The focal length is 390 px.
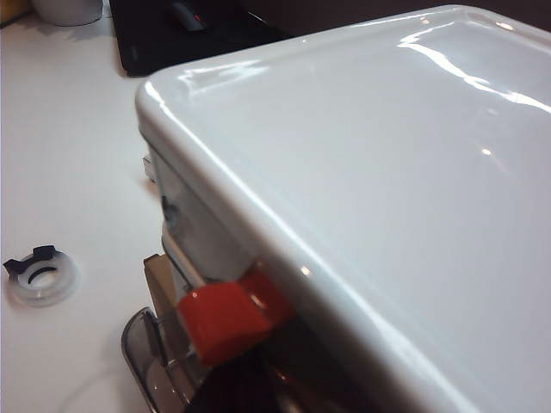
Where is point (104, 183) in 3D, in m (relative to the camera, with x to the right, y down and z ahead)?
(-0.194, -0.024, 0.434)

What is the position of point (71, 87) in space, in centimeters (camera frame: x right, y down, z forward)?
(-30.5, -17.2, 57.5)

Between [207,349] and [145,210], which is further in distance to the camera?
[145,210]

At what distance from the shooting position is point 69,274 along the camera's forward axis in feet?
1.128

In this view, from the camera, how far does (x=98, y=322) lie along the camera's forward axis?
31.7 cm

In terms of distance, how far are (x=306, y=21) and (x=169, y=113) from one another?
25.52 inches

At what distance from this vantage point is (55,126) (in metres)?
0.503

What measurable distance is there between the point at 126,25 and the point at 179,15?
0.095 metres

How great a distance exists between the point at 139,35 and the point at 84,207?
404 mm

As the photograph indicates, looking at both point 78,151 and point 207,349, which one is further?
point 78,151

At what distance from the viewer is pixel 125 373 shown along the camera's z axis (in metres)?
0.289

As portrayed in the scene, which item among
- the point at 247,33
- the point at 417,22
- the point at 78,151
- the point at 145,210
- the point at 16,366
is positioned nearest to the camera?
the point at 417,22

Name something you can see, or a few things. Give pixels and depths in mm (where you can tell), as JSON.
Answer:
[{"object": "table", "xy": [70, 129], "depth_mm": 501}, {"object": "transparent tape", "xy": [40, 277]}]

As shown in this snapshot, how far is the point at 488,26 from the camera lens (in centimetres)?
16.2

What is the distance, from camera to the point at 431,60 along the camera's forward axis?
135mm

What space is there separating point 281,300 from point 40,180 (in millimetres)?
442

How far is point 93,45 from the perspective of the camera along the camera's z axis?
2.237ft

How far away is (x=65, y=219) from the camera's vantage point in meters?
0.392
